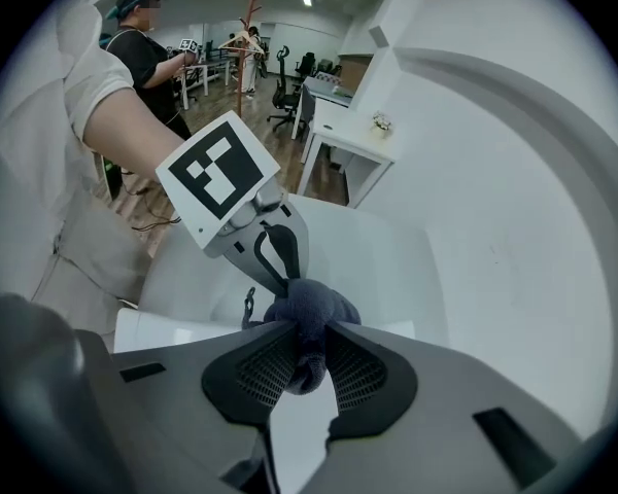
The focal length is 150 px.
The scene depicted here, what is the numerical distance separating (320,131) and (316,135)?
0.113 feet

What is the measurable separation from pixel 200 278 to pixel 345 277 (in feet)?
1.217

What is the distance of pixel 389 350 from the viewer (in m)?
0.060

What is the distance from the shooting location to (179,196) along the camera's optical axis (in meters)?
0.081

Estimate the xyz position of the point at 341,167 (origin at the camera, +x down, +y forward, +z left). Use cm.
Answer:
(-99.8, 178.5, -40.3)

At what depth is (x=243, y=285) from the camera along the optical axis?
0.347 m

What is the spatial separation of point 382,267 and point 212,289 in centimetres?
48.2

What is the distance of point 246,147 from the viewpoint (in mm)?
97

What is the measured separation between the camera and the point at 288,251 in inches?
7.83

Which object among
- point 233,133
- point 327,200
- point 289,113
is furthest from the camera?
point 289,113

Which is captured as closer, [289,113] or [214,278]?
[214,278]

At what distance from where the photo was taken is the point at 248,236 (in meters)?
0.148

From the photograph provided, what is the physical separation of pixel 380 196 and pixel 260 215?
1097 mm

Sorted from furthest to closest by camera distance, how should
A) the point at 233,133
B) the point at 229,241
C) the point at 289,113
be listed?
1. the point at 289,113
2. the point at 229,241
3. the point at 233,133

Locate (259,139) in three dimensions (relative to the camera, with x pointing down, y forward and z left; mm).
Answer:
(-1414, 1748, 661)

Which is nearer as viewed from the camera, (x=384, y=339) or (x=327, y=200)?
(x=384, y=339)

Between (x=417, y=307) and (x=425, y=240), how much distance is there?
0.319m

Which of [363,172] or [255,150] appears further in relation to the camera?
[363,172]

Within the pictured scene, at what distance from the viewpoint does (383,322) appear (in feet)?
1.291

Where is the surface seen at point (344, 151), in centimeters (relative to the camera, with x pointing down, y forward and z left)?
(-111.3, 161.5, -41.2)

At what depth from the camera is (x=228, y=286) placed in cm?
33.6

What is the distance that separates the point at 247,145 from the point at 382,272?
0.481m

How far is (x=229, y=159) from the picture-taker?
0.304ft
